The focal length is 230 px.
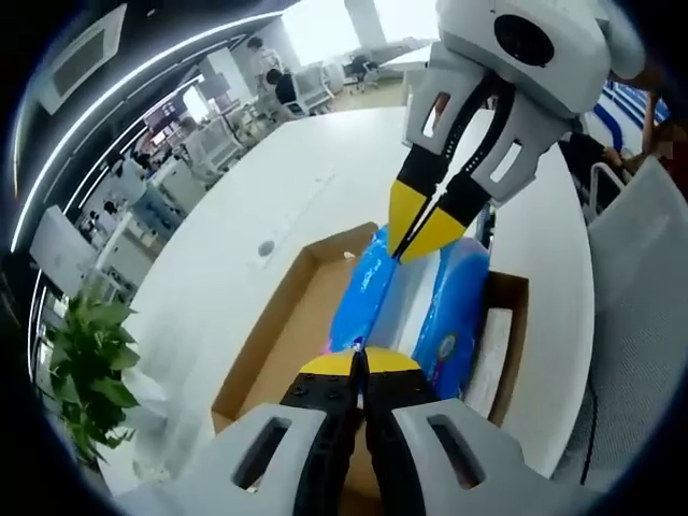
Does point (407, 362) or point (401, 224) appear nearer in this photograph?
point (407, 362)

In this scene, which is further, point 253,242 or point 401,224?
point 253,242

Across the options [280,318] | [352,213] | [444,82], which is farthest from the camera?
[352,213]

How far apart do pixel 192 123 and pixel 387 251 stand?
325.0 centimetres

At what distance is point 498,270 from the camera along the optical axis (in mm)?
277

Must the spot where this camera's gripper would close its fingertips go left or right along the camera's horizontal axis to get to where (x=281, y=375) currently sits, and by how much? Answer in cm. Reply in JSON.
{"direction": "left", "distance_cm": 9.4}

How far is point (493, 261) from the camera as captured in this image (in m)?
0.288

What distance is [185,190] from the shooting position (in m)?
2.265

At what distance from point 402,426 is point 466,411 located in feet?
0.067

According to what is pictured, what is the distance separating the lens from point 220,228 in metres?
0.567

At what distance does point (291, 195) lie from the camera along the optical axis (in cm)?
53.9

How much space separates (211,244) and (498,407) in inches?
26.42

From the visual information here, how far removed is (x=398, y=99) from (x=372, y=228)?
3.326 m

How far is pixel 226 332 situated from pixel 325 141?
62.5 centimetres

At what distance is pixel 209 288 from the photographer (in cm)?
43.5

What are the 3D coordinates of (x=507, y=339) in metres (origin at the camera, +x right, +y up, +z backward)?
(0.149, -0.086, -0.171)

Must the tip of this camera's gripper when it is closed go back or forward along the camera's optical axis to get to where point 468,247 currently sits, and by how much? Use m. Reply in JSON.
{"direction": "forward", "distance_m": 0.020}

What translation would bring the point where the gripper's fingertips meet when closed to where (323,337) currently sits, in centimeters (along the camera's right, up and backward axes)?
(-3.8, -6.4, -15.8)

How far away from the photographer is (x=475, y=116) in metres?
0.547

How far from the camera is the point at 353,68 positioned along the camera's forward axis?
10.894 ft

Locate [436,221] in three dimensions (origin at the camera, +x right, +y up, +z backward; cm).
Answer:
(4.4, 1.5, -11.5)

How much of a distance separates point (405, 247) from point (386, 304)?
3.7cm

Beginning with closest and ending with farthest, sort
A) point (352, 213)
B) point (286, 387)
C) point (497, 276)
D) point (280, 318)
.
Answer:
1. point (497, 276)
2. point (286, 387)
3. point (280, 318)
4. point (352, 213)

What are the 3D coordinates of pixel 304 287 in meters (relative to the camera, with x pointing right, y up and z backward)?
(-0.075, -0.058, -0.339)

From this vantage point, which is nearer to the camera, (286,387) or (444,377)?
(444,377)

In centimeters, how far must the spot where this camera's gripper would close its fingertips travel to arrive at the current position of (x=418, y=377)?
5.6

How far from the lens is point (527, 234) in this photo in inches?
11.44
